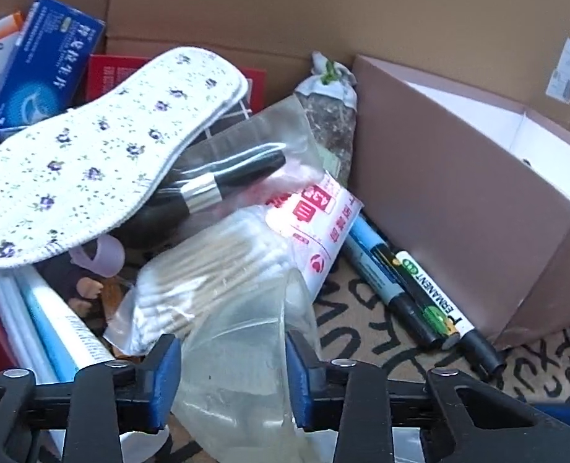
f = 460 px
What's the depth to pixel column 404, row 95?
(a) 22.3 inches
(b) 14.0 inches
(c) 35.6 inches
(d) 8.8 inches
b
Which is closer to the camera if you compare pixel column 419, row 83 and pixel column 391, row 293?
(a) pixel column 391, row 293
(b) pixel column 419, row 83
a
From the camera, how far is pixel column 11, row 99?
(a) 5.5 inches
(b) 10.8 inches
b
